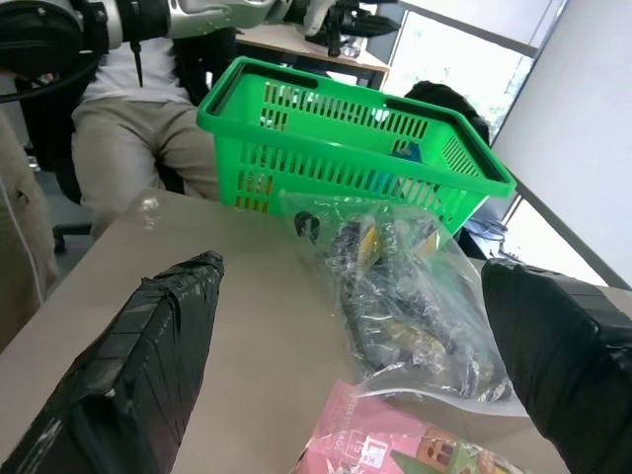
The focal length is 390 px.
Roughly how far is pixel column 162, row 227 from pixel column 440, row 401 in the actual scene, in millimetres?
It's about 346 millimetres.
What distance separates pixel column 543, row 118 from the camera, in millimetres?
Looks like 889 millimetres.
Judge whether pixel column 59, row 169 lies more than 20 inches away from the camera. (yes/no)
yes
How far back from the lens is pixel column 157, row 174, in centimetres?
Somewhere near 102.4 centimetres.
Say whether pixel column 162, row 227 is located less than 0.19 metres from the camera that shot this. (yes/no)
no
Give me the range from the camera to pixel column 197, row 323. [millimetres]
Around 79 millimetres.
